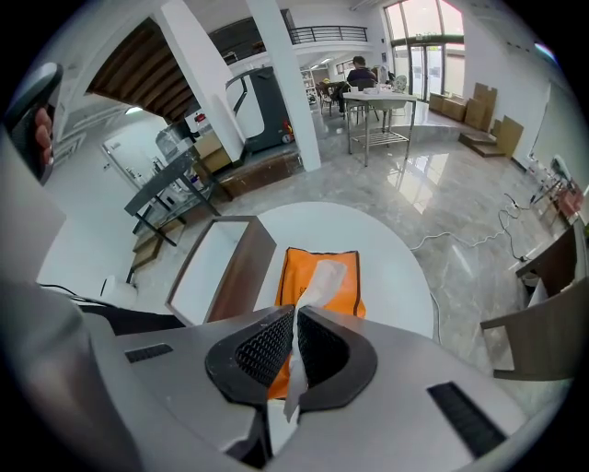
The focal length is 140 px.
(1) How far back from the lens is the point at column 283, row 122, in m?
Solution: Approximately 1.45m.
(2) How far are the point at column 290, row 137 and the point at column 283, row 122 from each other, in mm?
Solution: Approximately 221mm.
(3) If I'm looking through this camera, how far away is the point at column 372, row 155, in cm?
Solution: Approximately 153cm.
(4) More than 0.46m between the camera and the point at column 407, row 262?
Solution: No.
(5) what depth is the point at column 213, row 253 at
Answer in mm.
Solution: Approximately 271mm.
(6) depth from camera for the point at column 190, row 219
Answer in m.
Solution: Approximately 1.84m.
